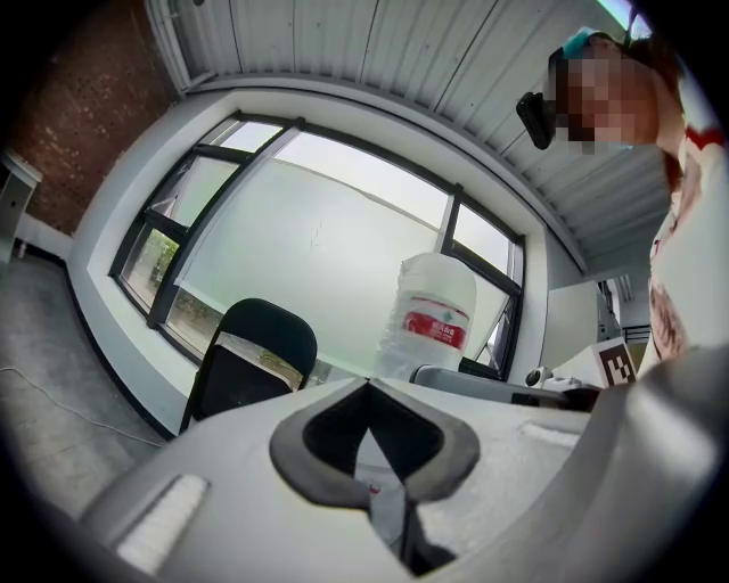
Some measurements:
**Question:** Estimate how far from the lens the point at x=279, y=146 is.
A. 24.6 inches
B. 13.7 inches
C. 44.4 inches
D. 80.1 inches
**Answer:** C

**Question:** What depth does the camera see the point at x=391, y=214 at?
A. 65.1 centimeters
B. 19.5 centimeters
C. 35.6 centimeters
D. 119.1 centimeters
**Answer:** D

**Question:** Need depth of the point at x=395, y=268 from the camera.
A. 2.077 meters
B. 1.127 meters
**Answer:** B

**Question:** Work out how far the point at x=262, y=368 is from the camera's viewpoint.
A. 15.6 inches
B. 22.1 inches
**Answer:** B

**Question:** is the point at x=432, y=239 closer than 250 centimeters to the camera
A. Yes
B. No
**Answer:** A

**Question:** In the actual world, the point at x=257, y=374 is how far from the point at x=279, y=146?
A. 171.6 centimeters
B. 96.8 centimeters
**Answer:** A

